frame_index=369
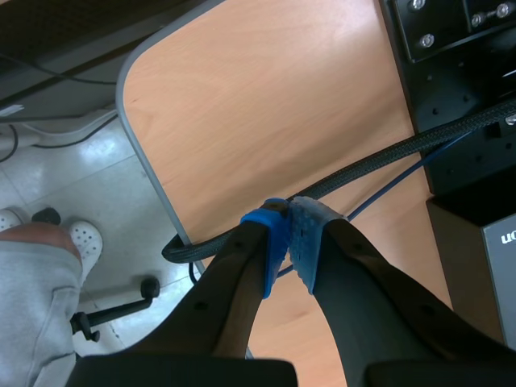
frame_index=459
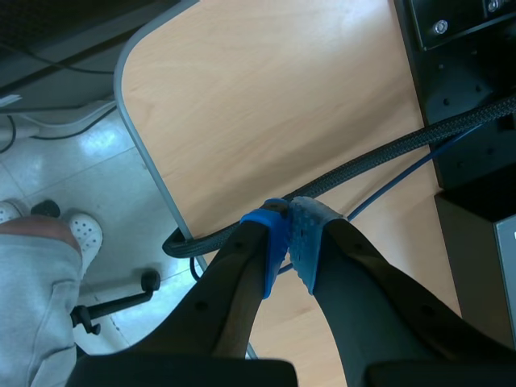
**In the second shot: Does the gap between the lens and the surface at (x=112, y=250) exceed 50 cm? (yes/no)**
yes

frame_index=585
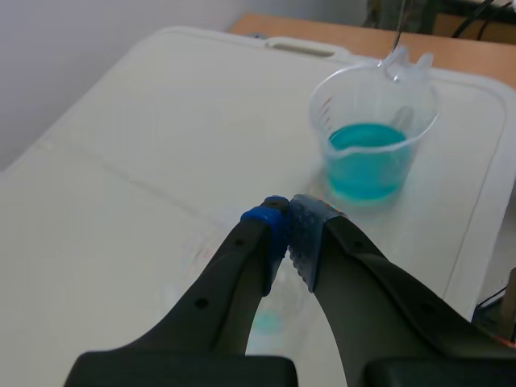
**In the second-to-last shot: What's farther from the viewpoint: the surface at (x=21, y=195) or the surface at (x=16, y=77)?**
The surface at (x=21, y=195) lies farther out.

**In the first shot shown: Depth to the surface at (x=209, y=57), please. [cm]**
Its depth is about 26.6 cm.

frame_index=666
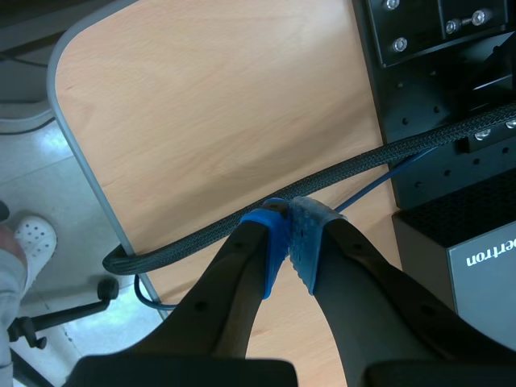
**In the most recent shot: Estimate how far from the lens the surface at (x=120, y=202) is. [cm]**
About 26.1 cm from the camera.

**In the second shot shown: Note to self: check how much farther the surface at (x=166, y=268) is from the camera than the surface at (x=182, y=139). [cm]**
Just about 84.5 cm.

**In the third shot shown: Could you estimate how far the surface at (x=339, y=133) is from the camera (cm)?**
That's 31.3 cm.

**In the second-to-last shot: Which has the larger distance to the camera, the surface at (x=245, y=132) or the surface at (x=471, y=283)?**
Probably the surface at (x=245, y=132).

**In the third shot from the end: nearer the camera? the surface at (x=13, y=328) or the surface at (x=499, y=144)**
The surface at (x=499, y=144) sits closer.

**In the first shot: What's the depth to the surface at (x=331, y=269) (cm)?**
Roughly 9.8 cm from the viewpoint.

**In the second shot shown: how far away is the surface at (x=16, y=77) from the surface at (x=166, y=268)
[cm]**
approx 77.6 cm

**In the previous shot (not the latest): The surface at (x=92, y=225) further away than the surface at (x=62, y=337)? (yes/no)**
yes

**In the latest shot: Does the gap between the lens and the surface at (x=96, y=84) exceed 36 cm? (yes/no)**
no

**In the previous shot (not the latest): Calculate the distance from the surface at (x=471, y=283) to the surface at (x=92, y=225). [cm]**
They're about 34.8 cm apart.

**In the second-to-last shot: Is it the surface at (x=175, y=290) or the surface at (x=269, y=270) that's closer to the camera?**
The surface at (x=269, y=270) is the nearer one.

